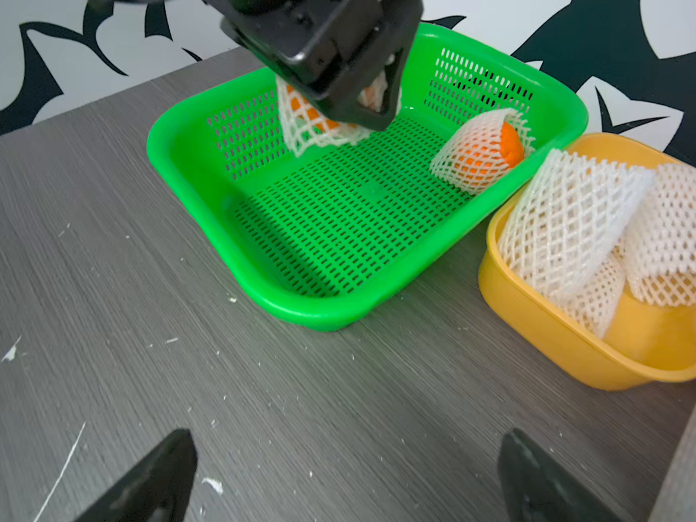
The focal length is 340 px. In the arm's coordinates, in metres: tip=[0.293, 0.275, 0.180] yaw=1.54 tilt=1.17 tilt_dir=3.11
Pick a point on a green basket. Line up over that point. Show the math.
Green basket: pixel (306, 308)
Spot straight below the gripper: (351, 509)
Gap right in the picture ≈ -0.028 m
Gap up in the picture ≈ 0.081 m
Picture right, in the arm's axes = (cos(yaw), sin(yaw)) = (cos(1.54), sin(1.54)) = (0.031, 1.000)
Picture up, in the arm's axes = (-sin(yaw), cos(yaw)) = (-1.000, 0.031)
Move = gap right × picture right + gap up × picture up = -0.028 × (0.031, 1.000) + 0.081 × (-1.000, 0.031) = (-0.082, -0.025) m
Target = tip + move = (0.293, 0.275) + (-0.082, -0.025) = (0.211, 0.250) m
Length of the move = √((-0.082)² + (-0.025)²) = 0.086 m
Lined up to begin with (within 0.02 m)? 0.086 ≥ 0.02, so no
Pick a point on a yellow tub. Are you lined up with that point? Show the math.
Yellow tub: pixel (618, 370)
Spot straight below the gripper: (351, 509)
Gap right in the picture ≈ 0.179 m
Gap up in the picture ≈ 0.069 m
Picture right, in the arm's axes = (cos(yaw), sin(yaw)) = (cos(1.54), sin(1.54)) = (0.031, 1.000)
Picture up, in the arm's axes = (-sin(yaw), cos(yaw)) = (-1.000, 0.031)
Move = gap right × picture right + gap up × picture up = 0.179 × (0.031, 1.000) + 0.069 × (-1.000, 0.031) = (-0.063, 0.181) m
Target = tip + move = (0.293, 0.275) + (-0.063, 0.181) = (0.230, 0.456) m
Length of the move = √((-0.063)² + 0.181²) = 0.192 m
Lined up (within 0.02 m)? 0.192 ≥ 0.02, so no
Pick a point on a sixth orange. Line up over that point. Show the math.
Sixth orange: pixel (511, 149)
Spot straight below the gripper: (351, 509)
Gap right in the picture ≈ 0.153 m
Gap up in the picture ≈ 0.262 m
Picture right, in the arm's axes = (cos(yaw), sin(yaw)) = (cos(1.54), sin(1.54)) = (0.031, 1.000)
Picture up, in the arm's axes = (-sin(yaw), cos(yaw)) = (-1.000, 0.031)
Move = gap right × picture right + gap up × picture up = 0.153 × (0.031, 1.000) + 0.262 × (-1.000, 0.031) = (-0.257, 0.161) m
Target = tip + move = (0.293, 0.275) + (-0.257, 0.161) = (0.036, 0.436) m
Length of the move = √((-0.257)² + 0.161²) = 0.303 m
Lined up to begin with (within 0.02 m)? 0.303 ≥ 0.02, so no
